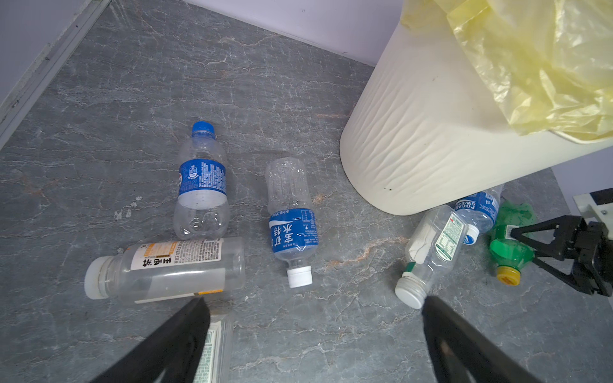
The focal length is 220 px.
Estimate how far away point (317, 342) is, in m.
0.287
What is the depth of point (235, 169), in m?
0.343
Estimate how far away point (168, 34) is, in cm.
40.4
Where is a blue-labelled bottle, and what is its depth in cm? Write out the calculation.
Location: (294, 240)
Edge pixels: (269, 225), (314, 218)
Size in pixels = sqrt((314 - 269)^2 + (225 - 218)^2) = 46 px
Physical size ≈ 6.0 cm
Depth = focal length * physical size / size in pixels = 220 * 6.0 / 46 = 28.7 cm
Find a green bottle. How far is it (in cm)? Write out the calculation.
Location: (511, 254)
Edge pixels: (510, 285), (514, 204)
Size in pixels = sqrt((514 - 510)^2 + (285 - 204)^2) = 81 px
Physical size ≈ 15.0 cm
Depth = focal length * physical size / size in pixels = 220 * 15.0 / 81 = 40.7 cm
